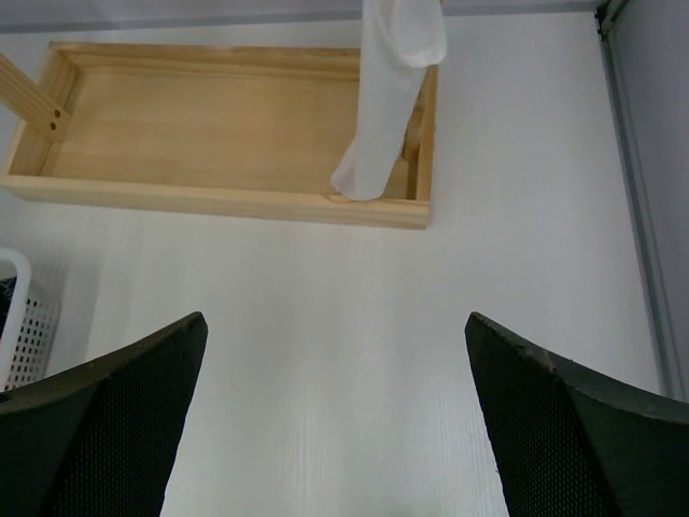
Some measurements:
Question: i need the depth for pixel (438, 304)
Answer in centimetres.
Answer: 50.4 cm

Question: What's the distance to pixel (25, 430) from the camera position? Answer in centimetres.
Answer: 6.4 cm

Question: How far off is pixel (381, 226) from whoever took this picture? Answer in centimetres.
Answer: 53.6 cm

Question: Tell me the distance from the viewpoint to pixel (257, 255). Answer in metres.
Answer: 0.543 m

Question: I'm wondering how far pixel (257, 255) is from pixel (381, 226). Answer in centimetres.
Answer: 16.3 cm

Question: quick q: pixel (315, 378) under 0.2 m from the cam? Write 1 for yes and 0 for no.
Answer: 0

